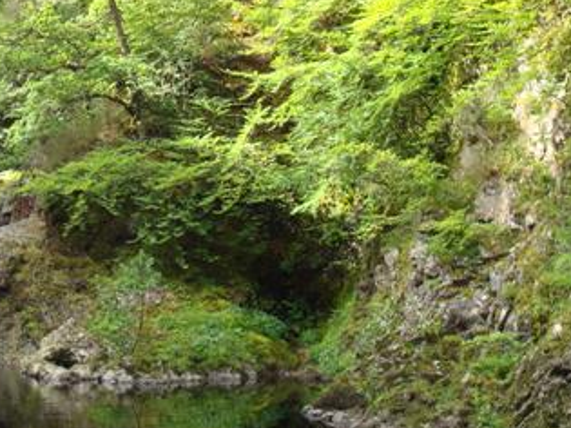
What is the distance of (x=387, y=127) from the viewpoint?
17798 mm

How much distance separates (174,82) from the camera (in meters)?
24.1

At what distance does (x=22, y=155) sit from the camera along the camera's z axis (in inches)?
994

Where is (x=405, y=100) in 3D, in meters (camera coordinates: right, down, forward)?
(2.20, -2.10, 17.72)

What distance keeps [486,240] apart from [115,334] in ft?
28.1

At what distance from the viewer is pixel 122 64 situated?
22899 mm

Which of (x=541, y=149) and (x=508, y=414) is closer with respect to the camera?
(x=508, y=414)

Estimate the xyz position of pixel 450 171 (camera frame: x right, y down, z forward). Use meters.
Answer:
(2.91, -0.77, 17.23)

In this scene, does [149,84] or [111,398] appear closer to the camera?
[111,398]

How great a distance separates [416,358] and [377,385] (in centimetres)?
67

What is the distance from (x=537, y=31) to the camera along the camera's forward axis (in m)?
14.0

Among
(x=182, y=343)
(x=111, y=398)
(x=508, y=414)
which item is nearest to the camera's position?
(x=508, y=414)

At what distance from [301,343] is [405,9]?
29.1 feet

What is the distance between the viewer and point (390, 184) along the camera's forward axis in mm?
17047

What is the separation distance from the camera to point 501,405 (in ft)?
37.1

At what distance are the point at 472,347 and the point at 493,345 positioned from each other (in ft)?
1.59

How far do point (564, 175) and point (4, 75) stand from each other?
1773cm

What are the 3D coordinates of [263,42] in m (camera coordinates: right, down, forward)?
(-0.54, -4.27, 23.59)

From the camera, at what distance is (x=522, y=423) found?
10753mm

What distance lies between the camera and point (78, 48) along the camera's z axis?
2416 centimetres

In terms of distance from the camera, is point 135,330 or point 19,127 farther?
point 19,127

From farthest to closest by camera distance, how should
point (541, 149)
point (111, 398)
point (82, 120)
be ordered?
point (82, 120), point (111, 398), point (541, 149)

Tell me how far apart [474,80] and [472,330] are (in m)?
5.26
